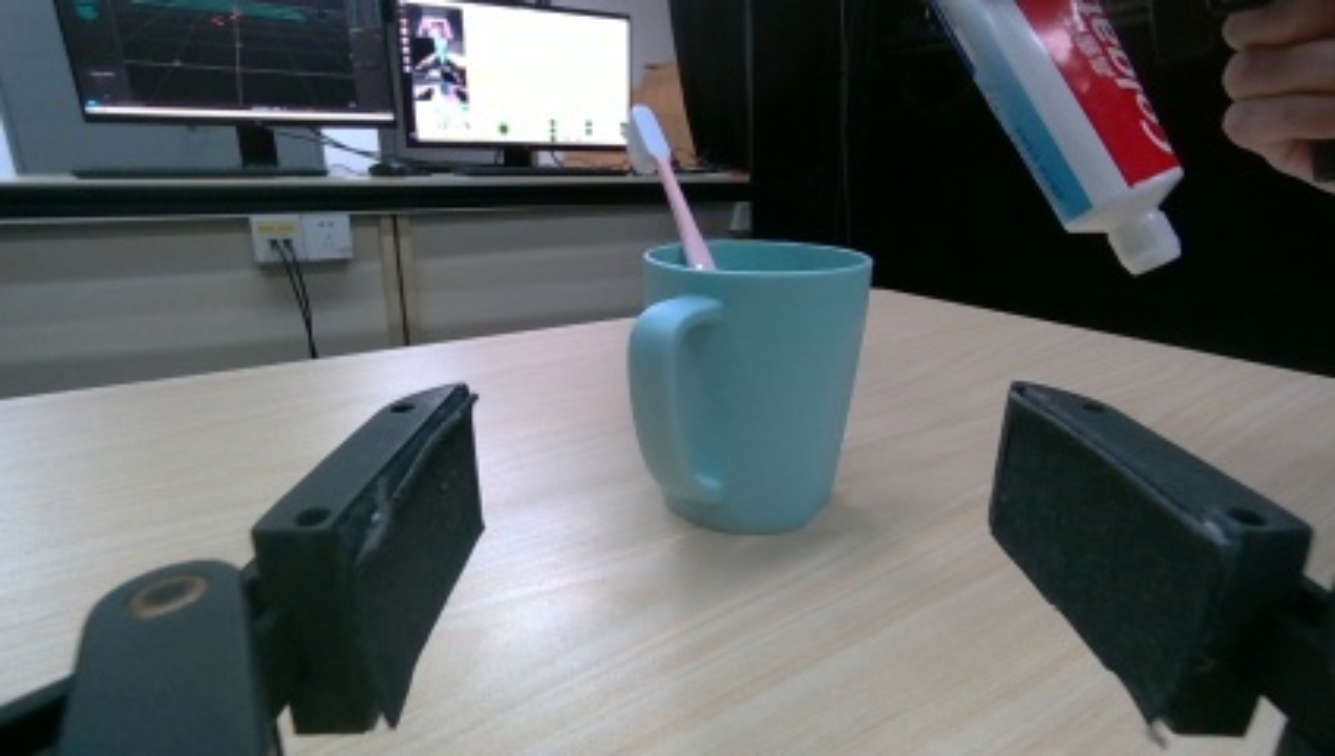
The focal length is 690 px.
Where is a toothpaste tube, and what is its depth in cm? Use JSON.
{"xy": [1043, 55], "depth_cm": 22.6}
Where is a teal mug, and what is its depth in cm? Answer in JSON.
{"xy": [744, 354], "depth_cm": 22.9}
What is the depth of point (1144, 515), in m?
0.070
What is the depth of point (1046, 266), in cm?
128.9
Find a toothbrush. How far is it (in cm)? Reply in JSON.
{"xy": [647, 140], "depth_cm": 29.9}
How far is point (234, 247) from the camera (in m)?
1.234
